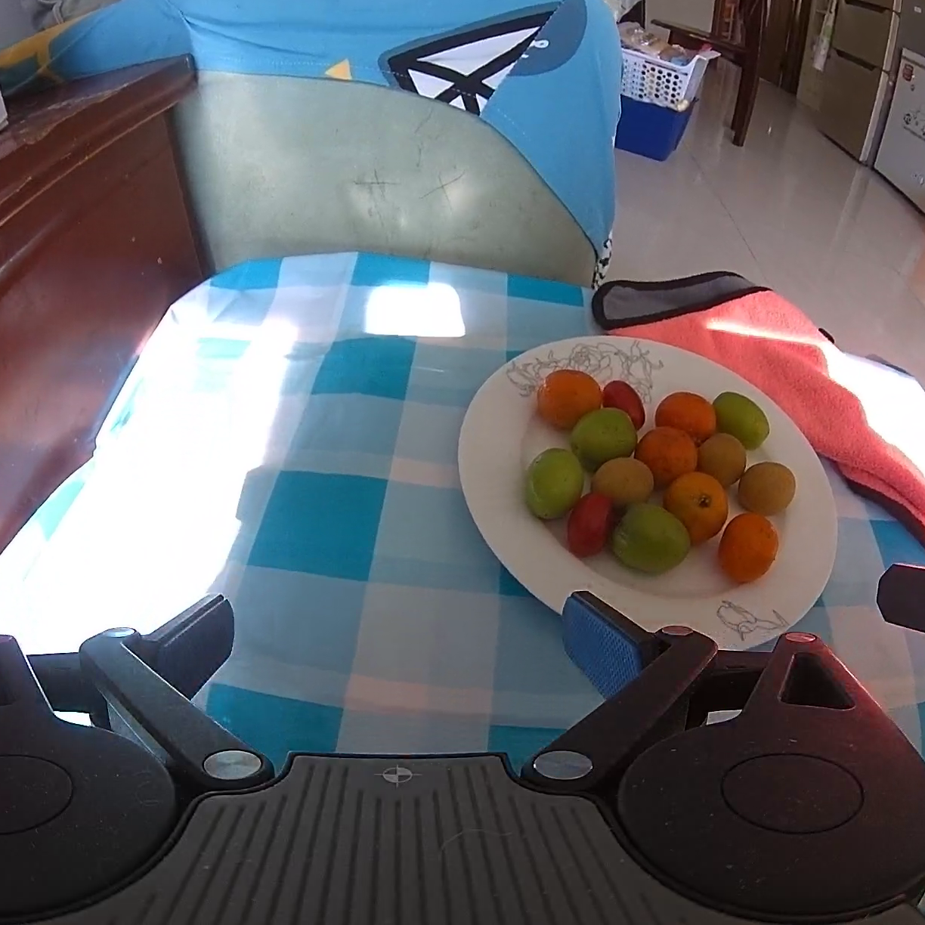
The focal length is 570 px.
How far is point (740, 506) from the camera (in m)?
0.247
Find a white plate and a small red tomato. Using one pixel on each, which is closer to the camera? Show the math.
White plate: at (505, 431), depth ≈ 28.2 cm
Small red tomato: at (589, 524), depth ≈ 23.2 cm
Comparison: 23.2 < 28.2
Answer: small red tomato
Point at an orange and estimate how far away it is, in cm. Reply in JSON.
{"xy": [748, 544], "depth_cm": 20.9}
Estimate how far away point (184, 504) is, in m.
0.275
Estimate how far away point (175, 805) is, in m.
0.051
